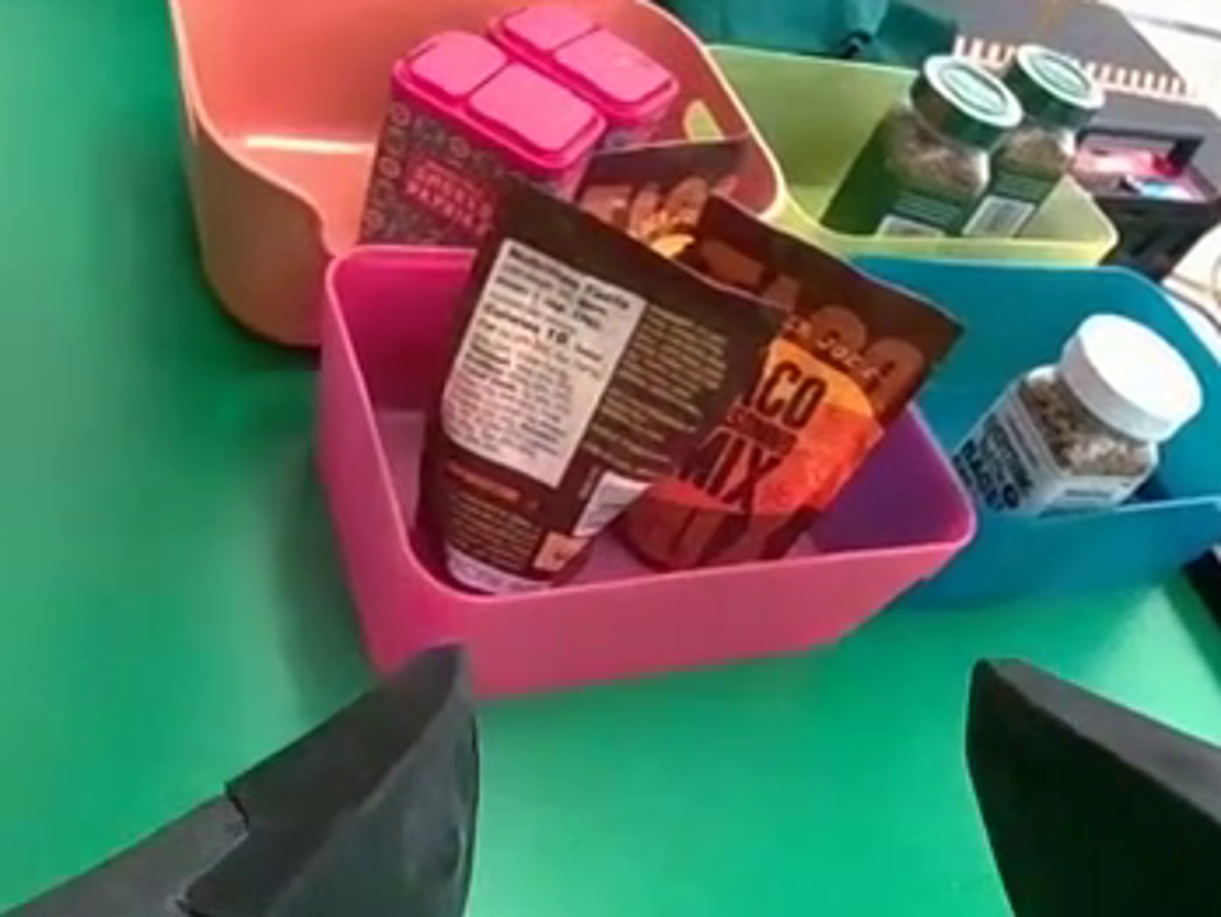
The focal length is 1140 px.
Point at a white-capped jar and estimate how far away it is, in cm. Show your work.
Position in the image: (1058, 449)
Edge pixels: (1030, 372), (1133, 492)
Size in the image = sqrt((1133 - 1030)**2 + (492 - 372)**2) = 158 px
Real size ~ 5.3 cm
Distance from the camera = focal length * real size / size in the image = 1140 * 5.3 / 158 = 38.2 cm
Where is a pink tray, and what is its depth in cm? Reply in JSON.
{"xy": [638, 621], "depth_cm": 31.1}
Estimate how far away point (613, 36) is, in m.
0.42
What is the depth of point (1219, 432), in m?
0.47
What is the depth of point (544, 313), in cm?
30.0
